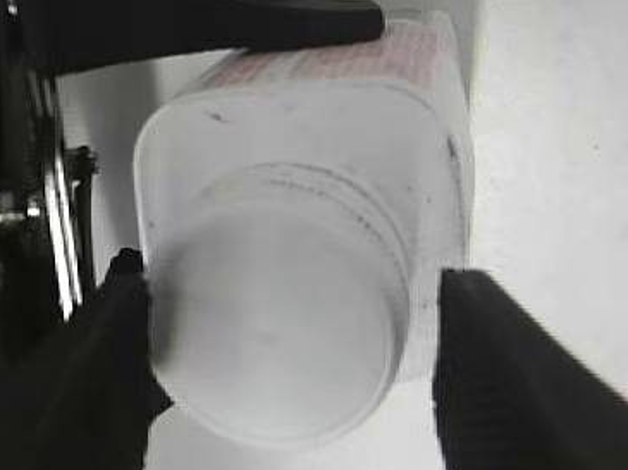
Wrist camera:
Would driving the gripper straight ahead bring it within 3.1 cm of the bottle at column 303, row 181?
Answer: yes
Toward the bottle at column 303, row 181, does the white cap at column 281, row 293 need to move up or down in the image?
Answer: up
